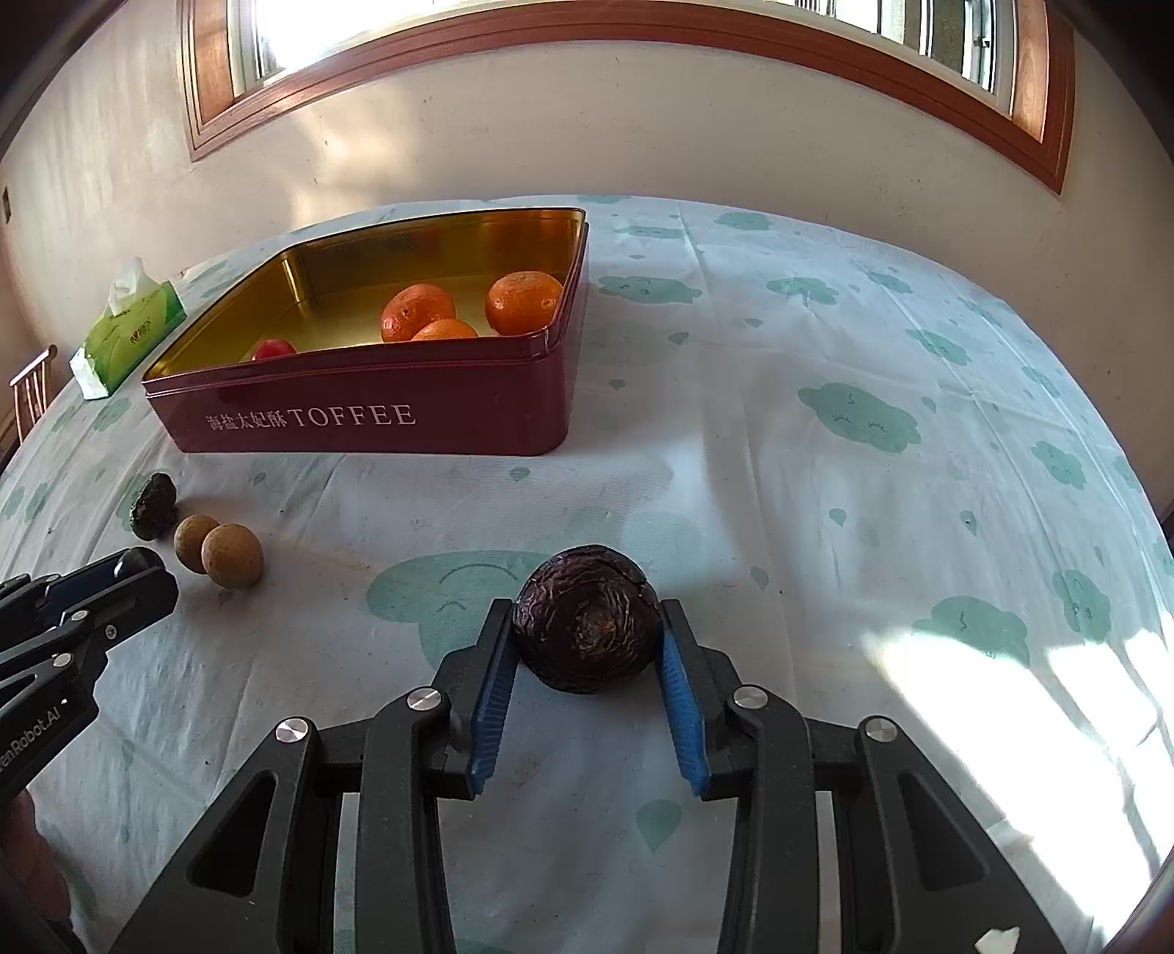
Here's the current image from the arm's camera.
| the wrinkled dark round fruit at 587,627 width across | 0.036 m |
| the wrinkled dark round fruit at 587,627 depth (from camera) | 0.103 m |
| range to the tin at 381,418 | 0.161 m |
